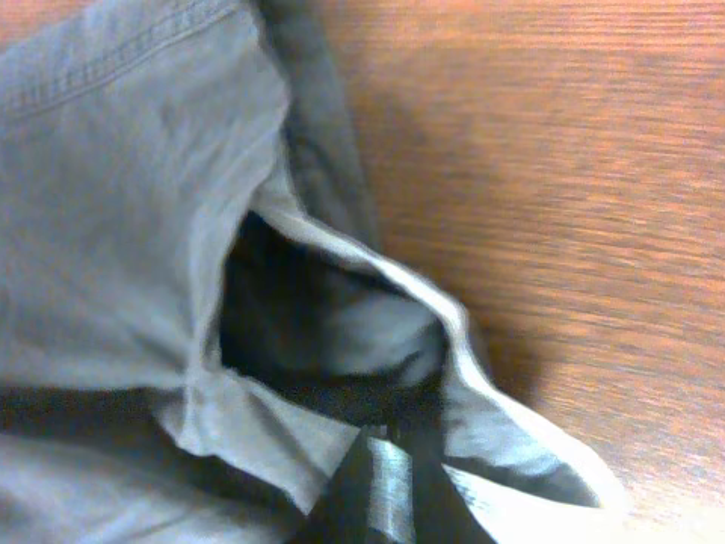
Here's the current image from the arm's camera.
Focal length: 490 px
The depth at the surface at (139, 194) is 7.9in.
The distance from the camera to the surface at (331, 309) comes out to 6.6in.
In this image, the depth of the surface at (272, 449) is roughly 5.4in.
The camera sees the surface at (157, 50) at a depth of 8.0in.
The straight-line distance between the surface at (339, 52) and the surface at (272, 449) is 5.7in.
